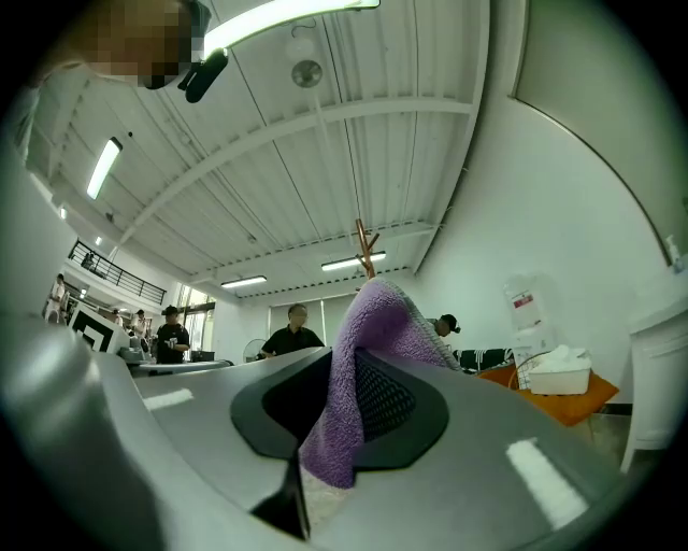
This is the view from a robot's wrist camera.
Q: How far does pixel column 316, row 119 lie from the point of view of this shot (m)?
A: It's 1.020 metres away.
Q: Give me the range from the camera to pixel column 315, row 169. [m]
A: Its depth is about 1.624 metres.
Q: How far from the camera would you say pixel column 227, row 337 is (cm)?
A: Close to 430.4 centimetres.
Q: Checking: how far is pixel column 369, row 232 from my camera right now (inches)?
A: The camera is 105.5 inches from pixel column 369, row 232.
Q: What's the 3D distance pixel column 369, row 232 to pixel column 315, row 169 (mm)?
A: Roughly 1375 millimetres.
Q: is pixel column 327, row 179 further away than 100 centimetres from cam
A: yep
